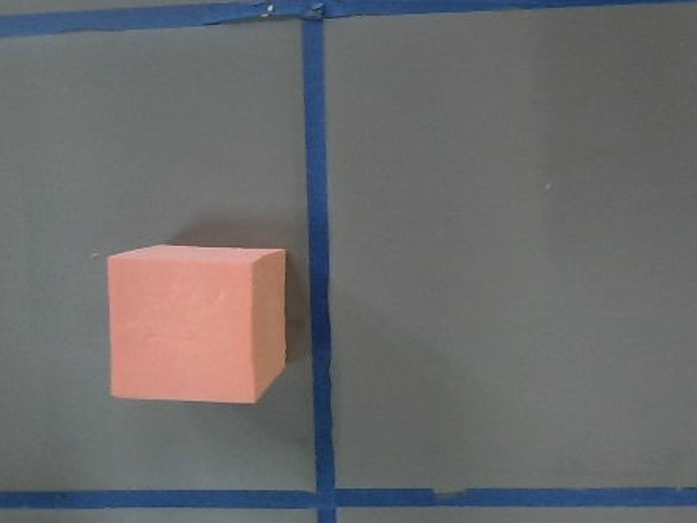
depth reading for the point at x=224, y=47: 0.339 m
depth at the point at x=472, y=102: 0.331 m
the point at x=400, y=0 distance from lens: 0.329 m
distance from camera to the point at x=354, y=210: 0.343 m
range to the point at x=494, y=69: 0.328 m
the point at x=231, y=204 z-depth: 0.349 m
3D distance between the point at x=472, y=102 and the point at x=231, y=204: 0.122 m
